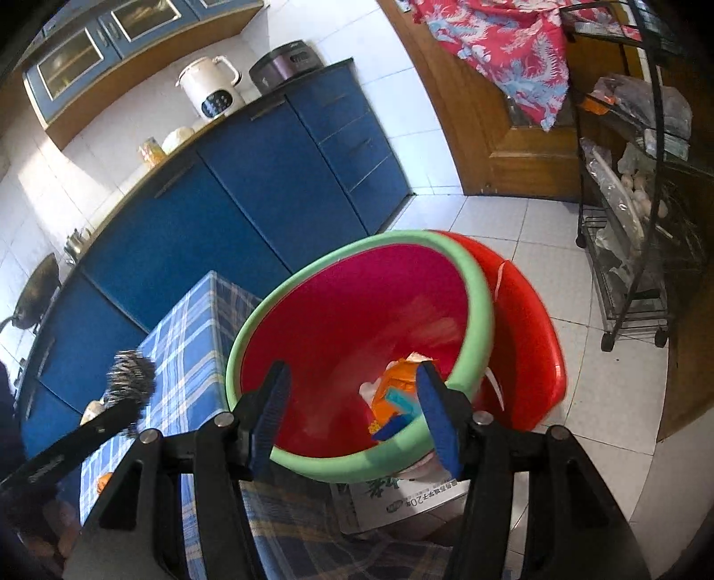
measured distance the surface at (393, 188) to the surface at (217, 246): 87.2cm
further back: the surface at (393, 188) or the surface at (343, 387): The surface at (393, 188)
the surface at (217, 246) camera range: 73.5cm
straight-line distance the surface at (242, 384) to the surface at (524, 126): 111.2cm
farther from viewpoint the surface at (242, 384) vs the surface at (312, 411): The surface at (312, 411)
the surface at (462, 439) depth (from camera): 6.7cm
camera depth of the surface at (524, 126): 71.1cm
